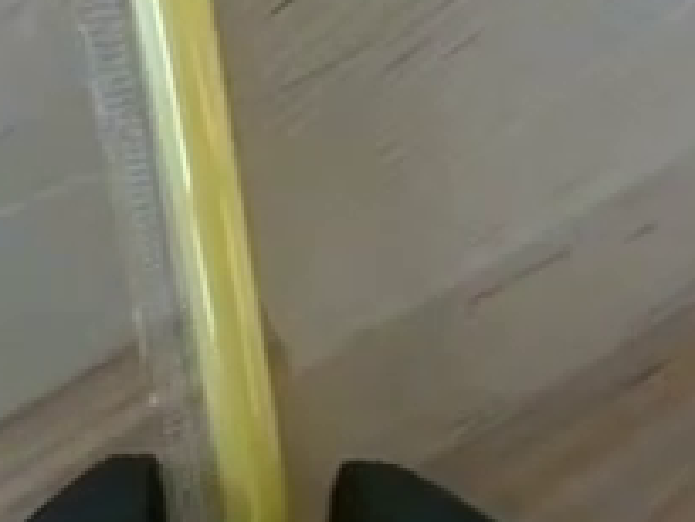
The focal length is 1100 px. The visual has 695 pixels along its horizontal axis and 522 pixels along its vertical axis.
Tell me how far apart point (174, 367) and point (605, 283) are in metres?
0.039

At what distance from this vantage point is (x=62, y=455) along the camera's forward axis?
0.100m

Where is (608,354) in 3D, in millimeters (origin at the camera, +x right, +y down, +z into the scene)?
(23, 9, 106)

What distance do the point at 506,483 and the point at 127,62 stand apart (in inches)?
2.10

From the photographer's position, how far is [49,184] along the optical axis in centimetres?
9.3

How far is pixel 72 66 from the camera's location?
9.0 cm

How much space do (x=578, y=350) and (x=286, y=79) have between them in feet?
0.121

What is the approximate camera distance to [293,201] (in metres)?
0.097

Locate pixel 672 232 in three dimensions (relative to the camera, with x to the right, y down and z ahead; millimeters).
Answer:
(28, -2, 103)

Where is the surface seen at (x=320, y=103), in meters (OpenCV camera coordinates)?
(-0.003, -0.013, 0.095)

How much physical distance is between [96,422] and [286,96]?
0.112 feet

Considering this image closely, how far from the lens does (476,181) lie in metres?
0.099

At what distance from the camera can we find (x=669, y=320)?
0.346 ft

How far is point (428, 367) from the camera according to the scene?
10.3cm

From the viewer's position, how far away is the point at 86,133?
3.60 inches

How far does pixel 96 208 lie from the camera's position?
3.68 inches

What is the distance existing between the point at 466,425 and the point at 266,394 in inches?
0.78

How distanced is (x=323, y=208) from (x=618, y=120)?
0.026 meters
